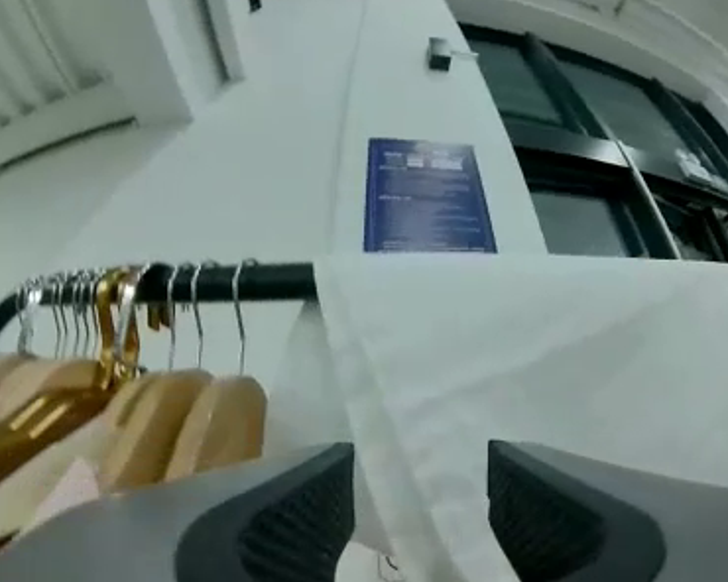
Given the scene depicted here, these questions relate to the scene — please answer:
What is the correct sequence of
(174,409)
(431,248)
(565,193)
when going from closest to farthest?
(174,409), (431,248), (565,193)

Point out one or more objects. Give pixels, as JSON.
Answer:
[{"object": "cloth", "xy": [587, 374]}]

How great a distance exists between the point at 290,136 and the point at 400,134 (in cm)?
32.0

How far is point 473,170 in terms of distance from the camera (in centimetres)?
74.1

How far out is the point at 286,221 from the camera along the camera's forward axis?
68.6 cm

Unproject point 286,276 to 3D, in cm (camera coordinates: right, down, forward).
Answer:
(-4.7, -0.9, 18.1)

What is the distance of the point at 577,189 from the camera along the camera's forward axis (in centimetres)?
128.6

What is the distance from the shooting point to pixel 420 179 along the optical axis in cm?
72.1

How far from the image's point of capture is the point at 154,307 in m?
0.187

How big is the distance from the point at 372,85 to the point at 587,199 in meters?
1.249

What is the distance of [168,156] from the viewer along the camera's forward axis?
839mm

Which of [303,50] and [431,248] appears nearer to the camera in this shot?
[431,248]

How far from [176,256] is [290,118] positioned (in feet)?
1.753

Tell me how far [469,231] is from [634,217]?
50.42 inches

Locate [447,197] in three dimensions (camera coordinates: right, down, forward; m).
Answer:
(0.200, -0.233, 0.694)

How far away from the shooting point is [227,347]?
564 mm

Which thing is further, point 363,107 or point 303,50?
point 303,50

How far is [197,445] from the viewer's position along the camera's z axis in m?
0.112
